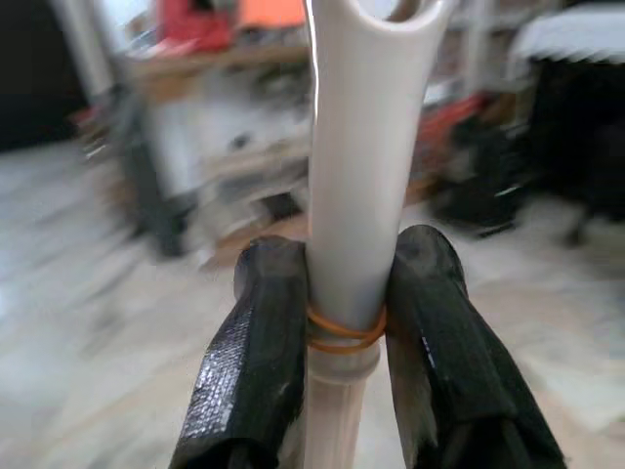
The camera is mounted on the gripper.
Let me know the depth of the surface at (x=335, y=129). Use a full sentence.
In this image, the depth of the surface at (x=335, y=129) is roughly 7.0 centimeters.
Calculate the distance from the surface at (x=351, y=120) to the surface at (x=375, y=191). Use a full sentence.
The surface at (x=351, y=120) and the surface at (x=375, y=191) are 1.4 centimeters apart.
how far the surface at (x=355, y=272) from the surface at (x=358, y=129)
Use a full sentence.
The surface at (x=355, y=272) and the surface at (x=358, y=129) sit about 3.0 centimeters from each other.
Please report the distance between the lens and the surface at (x=351, y=120). Use a full sentence.
The surface at (x=351, y=120) lies at roughly 6.9 centimeters from the camera.
Compare the surface at (x=44, y=421) with the surface at (x=375, y=191): which one is closer to the camera? Use a full sentence.
Of the surface at (x=44, y=421) and the surface at (x=375, y=191), the shallower in depth is the surface at (x=375, y=191).
Looking at this photo, what's the depth of the surface at (x=358, y=129)? Use a full sentence.
In camera coordinates, the surface at (x=358, y=129) has a depth of 6.9 centimeters.
